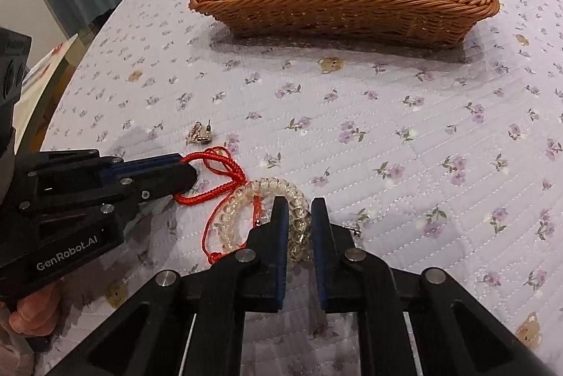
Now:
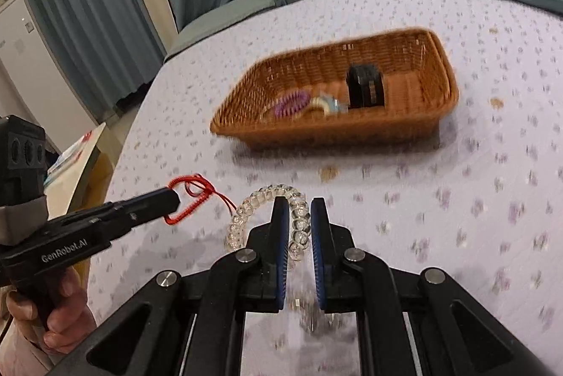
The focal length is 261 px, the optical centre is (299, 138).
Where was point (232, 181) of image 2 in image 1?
[207, 67]
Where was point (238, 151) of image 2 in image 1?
[218, 38]
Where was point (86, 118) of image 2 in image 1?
[61, 36]
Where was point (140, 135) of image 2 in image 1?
[109, 33]
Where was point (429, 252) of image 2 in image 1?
[465, 174]
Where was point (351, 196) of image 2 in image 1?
[362, 92]
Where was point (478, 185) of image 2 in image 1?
[512, 109]
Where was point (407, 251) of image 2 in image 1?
[439, 168]
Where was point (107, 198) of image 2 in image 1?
[61, 100]
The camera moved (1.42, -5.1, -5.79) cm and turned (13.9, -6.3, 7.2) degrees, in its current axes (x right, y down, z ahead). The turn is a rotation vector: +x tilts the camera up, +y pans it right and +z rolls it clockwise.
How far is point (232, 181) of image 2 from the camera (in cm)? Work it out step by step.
Same point in image 1: (207, 67)
Lens distortion: too large to triangulate
Depth by eye ~ 30.6 cm
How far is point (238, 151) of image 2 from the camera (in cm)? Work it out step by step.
Same point in image 1: (218, 38)
Lens distortion: too large to triangulate
Depth by eye ~ 34.8 cm
